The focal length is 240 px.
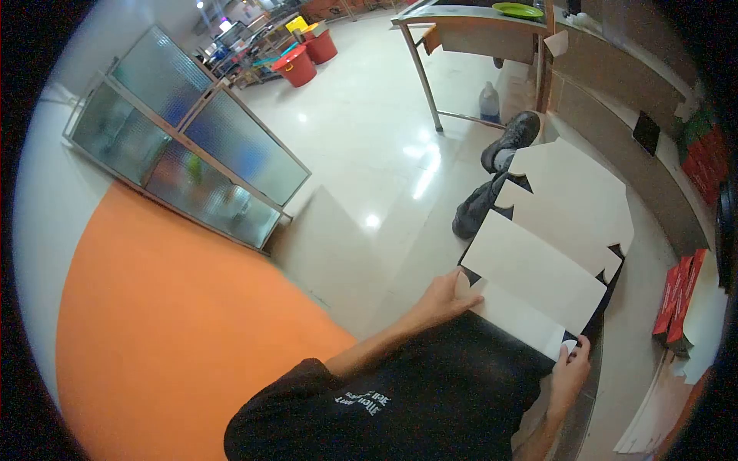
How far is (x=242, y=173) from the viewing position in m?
1.19

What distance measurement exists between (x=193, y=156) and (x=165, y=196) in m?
0.25

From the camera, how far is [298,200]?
1611 millimetres

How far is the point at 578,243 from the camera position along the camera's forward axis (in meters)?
0.31

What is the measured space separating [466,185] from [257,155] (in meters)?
1.14

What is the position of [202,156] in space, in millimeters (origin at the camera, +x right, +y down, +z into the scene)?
(-892, -404, 927)

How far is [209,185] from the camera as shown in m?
1.02

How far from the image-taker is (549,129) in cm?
50.7

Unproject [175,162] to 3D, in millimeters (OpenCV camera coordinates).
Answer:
(-990, -357, 813)

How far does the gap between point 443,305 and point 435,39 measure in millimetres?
1278

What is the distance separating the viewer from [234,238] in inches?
49.89

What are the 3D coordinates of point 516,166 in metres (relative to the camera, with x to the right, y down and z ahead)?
(0.240, -0.115, 0.335)

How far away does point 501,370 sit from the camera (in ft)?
1.03

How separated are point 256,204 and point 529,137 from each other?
1.45m

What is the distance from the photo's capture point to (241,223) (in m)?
1.29

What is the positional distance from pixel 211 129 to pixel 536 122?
4.577 ft

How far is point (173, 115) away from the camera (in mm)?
714
